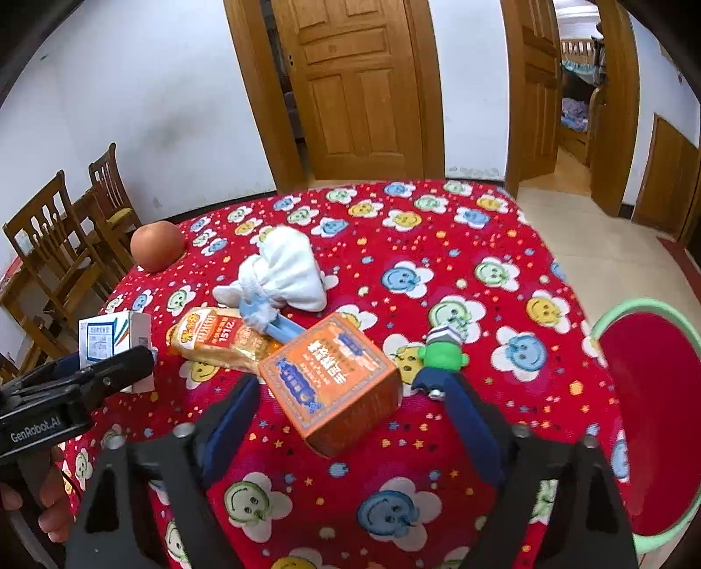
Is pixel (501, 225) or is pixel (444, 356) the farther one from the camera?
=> pixel (501, 225)
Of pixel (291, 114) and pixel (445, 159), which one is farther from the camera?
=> pixel (291, 114)
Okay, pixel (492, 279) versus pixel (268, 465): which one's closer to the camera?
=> pixel (268, 465)
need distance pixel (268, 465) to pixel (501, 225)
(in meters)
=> 0.278
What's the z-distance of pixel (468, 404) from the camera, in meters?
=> 0.086
